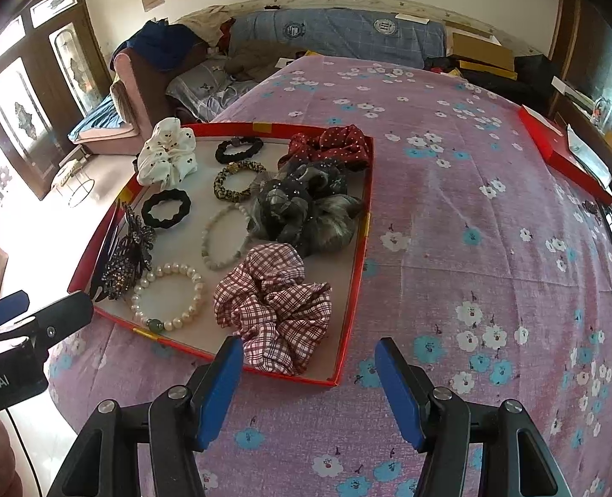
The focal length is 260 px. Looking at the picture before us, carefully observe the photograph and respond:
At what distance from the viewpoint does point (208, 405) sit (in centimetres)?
6.6

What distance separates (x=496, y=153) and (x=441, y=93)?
9.01 inches

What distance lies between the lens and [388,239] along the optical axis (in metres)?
0.231

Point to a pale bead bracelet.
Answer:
[222, 240]

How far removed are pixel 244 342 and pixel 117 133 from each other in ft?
7.234

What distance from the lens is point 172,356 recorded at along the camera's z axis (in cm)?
17.6

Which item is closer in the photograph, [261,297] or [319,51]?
[261,297]

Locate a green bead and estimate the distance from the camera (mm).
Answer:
(156, 326), 177 mm

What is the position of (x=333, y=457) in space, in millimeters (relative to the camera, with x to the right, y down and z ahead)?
(18, 141, 133)

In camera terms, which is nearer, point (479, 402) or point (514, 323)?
point (479, 402)

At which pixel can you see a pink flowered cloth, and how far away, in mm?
(461, 235), 231 mm

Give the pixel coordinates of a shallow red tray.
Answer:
[358, 278]

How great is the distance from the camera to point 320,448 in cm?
13.8

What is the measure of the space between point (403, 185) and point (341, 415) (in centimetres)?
23.8

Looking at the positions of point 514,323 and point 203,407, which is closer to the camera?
point 203,407

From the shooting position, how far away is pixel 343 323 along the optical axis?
0.184 m

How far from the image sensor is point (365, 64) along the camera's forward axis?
0.532 metres

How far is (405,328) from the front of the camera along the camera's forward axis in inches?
7.25

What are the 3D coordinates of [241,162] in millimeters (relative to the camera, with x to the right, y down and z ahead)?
(-72, -98, 276)

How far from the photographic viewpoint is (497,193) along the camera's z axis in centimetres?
26.7

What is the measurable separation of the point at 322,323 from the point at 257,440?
0.098 m
